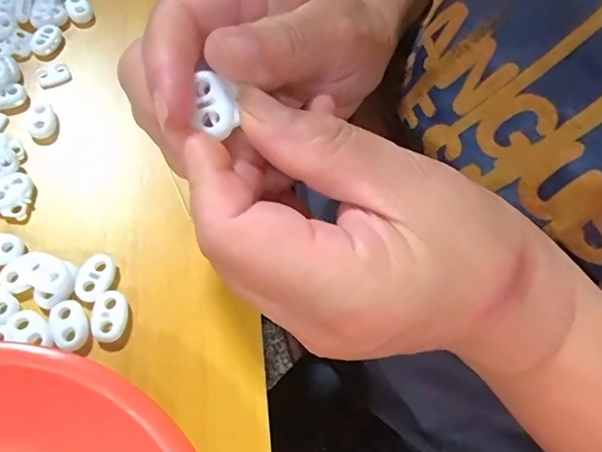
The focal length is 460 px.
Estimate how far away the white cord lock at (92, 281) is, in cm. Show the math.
Endpoints: (112, 259), (76, 295)
Physical span ≈ 2.3 cm
Span in the image = √((112 - 76)² + (295 - 259)²) = 51 px
Distance = focal length · physical span / span in the image = 460 · 2.3 / 51 = 20.7 cm
